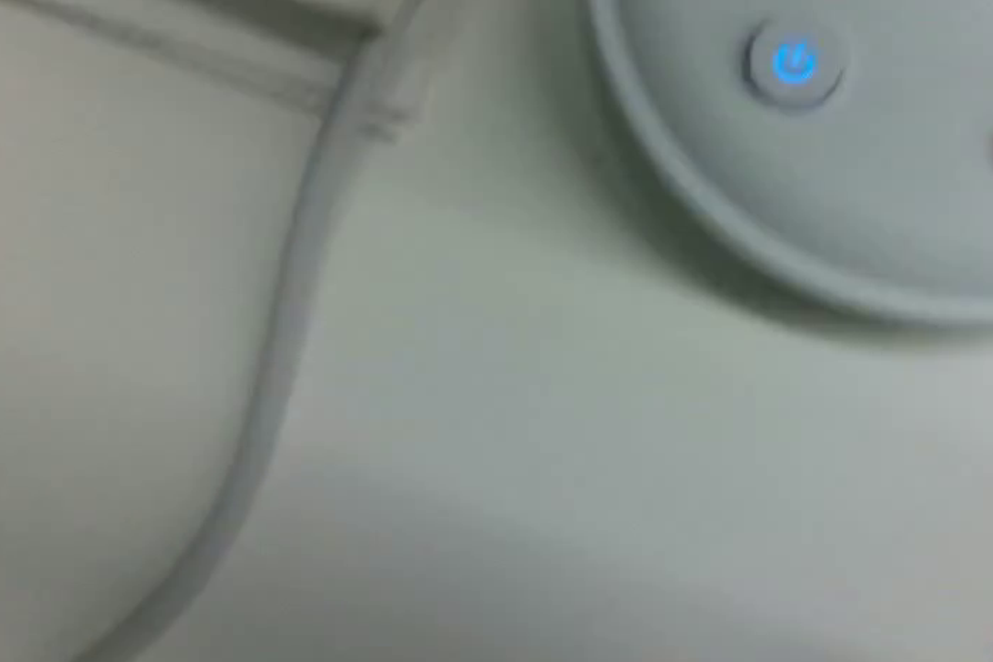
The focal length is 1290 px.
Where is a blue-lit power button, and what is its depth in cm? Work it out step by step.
Location: (796, 49)
Opposite edges: (746, 64), (845, 64)
Span in pixels = 845 - 746 = 99 px
True span ≈ 1.6 cm
Distance from the camera = focal length * true span / span in pixels = 1290 * 1.6 / 99 = 20.8 cm
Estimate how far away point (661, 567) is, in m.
0.24
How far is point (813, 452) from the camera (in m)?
0.24
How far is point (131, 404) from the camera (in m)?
0.25
